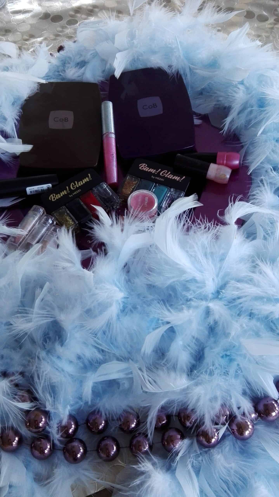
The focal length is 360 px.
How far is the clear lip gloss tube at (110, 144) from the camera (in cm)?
44.0
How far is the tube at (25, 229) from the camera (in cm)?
38.4
